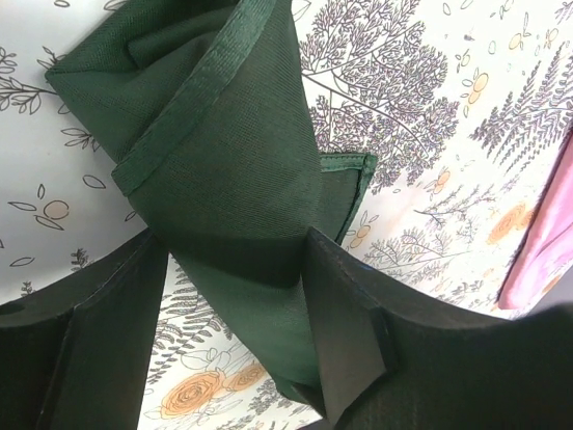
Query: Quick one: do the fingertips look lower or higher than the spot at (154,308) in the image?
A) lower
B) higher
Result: B
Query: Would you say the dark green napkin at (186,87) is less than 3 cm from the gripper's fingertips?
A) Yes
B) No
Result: B
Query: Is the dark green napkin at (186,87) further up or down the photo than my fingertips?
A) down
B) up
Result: B
